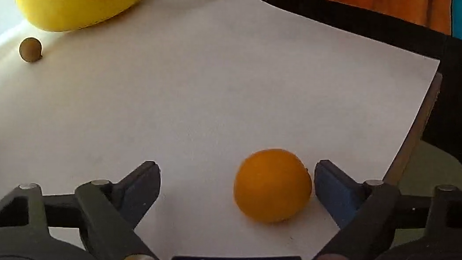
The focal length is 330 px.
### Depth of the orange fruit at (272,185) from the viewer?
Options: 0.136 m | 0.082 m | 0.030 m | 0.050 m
0.136 m

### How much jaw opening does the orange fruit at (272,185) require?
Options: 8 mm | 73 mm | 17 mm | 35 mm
35 mm

